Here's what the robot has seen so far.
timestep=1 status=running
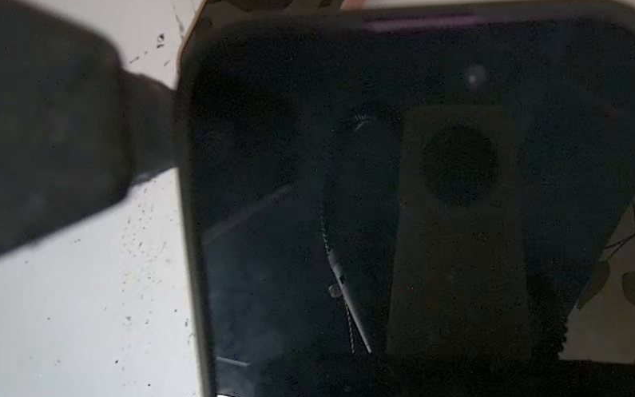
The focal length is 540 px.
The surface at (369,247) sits eight centimetres from the camera.
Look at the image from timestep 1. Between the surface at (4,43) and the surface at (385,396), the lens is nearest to the surface at (4,43).
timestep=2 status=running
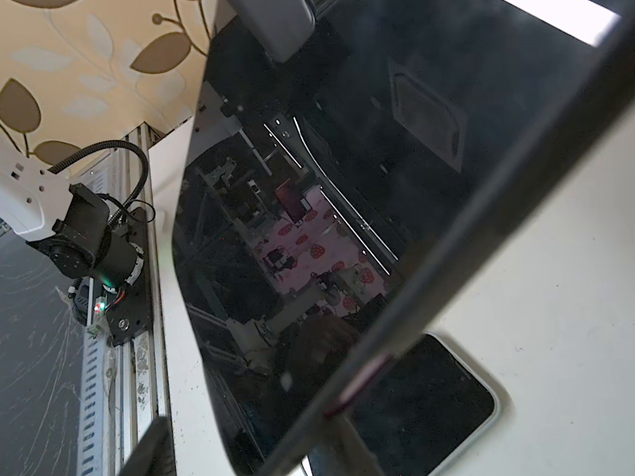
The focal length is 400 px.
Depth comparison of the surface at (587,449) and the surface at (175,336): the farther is the surface at (175,336).
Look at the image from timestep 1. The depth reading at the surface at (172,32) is thirty-one centimetres.
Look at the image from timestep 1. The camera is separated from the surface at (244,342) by nine centimetres.
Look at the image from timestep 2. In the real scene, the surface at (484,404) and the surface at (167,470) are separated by twenty-eight centimetres, point to point.
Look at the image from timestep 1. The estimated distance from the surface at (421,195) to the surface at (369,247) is one centimetre.
